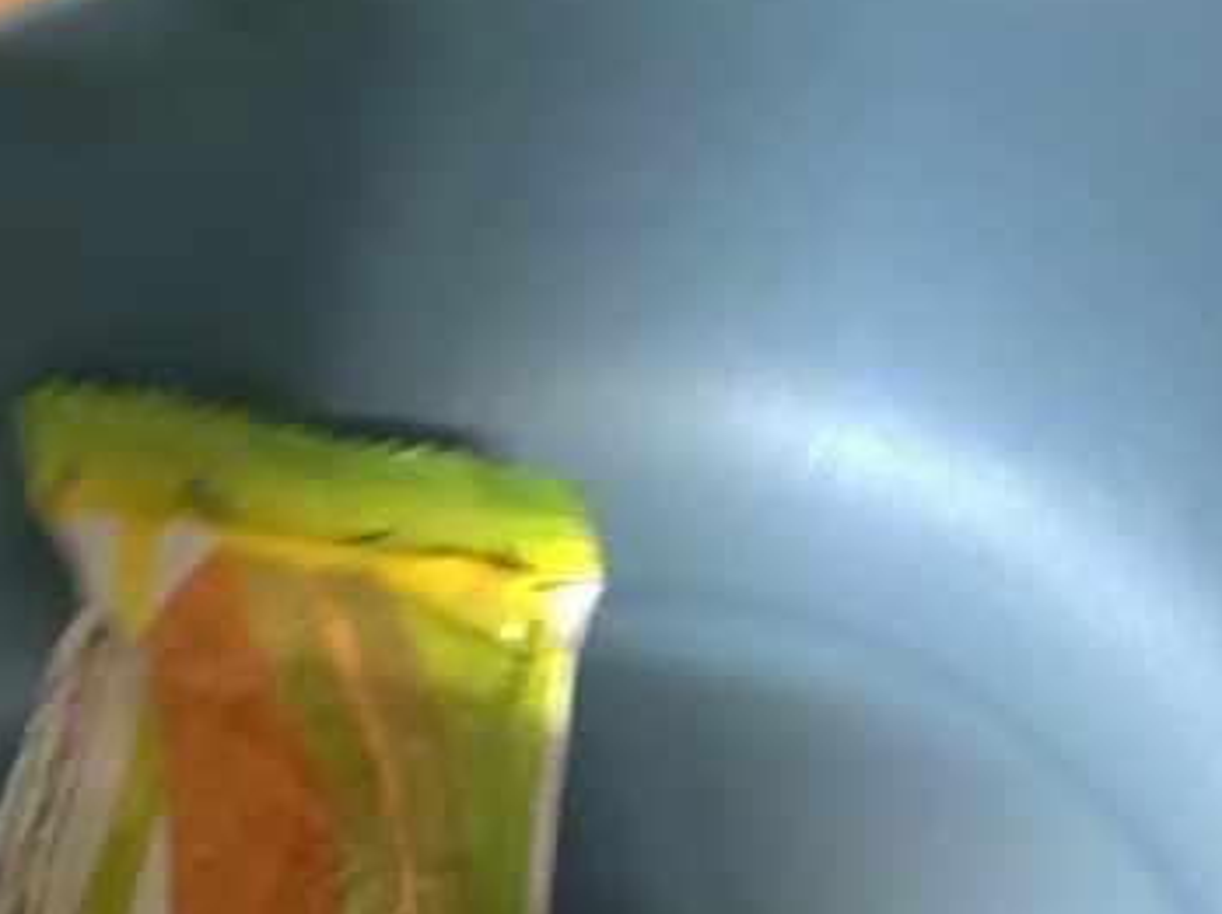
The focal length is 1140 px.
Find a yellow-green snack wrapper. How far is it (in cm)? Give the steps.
Location: (281, 803)
Edges: (3, 809), (544, 906)
Size in pixels = √((544 − 3)² + (906 − 809)²) = 550 px
Physical size ≈ 5.1 cm
Distance = focal length × physical size ÷ size in pixels = 1140 × 5.1 ÷ 550 = 10.6 cm
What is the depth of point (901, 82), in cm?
8.6
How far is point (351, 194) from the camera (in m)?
0.096
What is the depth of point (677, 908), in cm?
10.9
